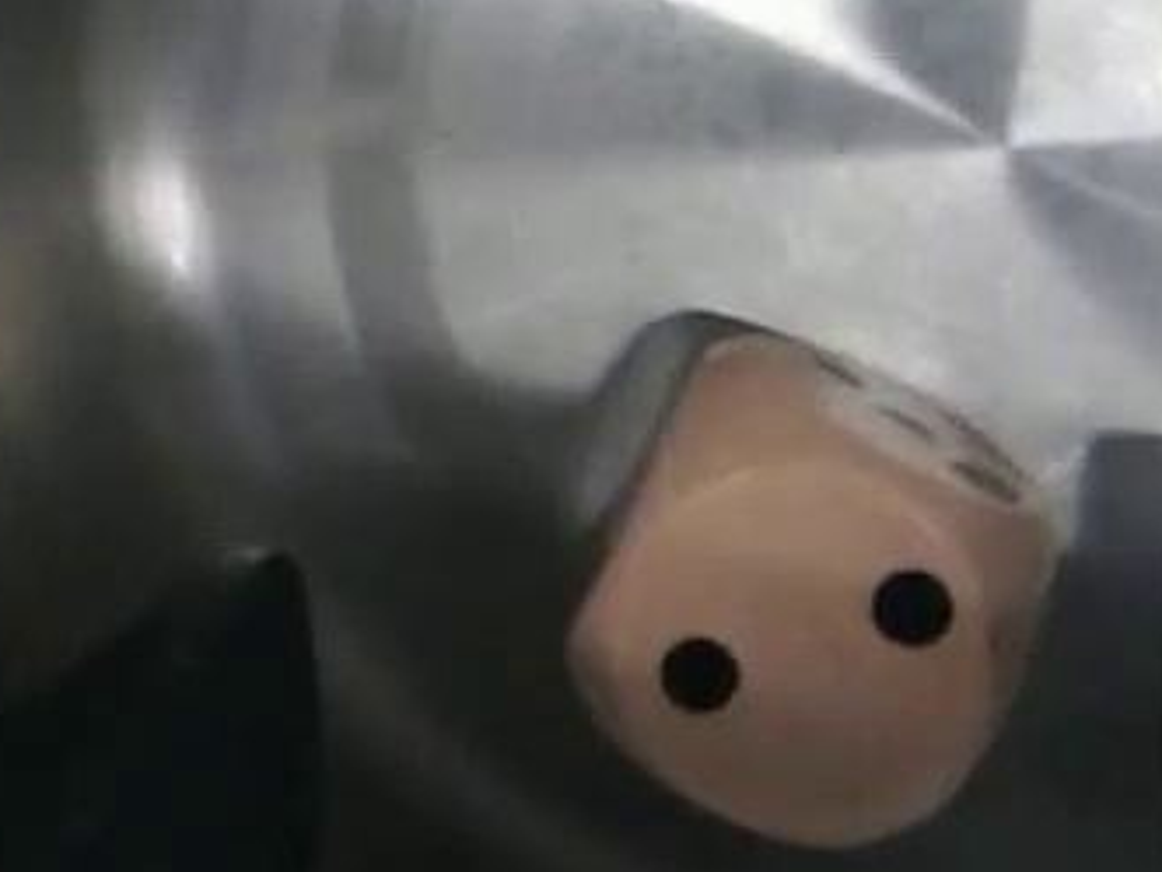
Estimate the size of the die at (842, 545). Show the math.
Real size ~ 3.7 cm
Endpoints: (721, 818), (912, 389)
Size in pixels = sqrt((912 - 721)**2 + (818 - 389)**2) = 470 px
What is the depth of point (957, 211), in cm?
14.5
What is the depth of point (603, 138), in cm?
14.6
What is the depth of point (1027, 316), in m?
0.15
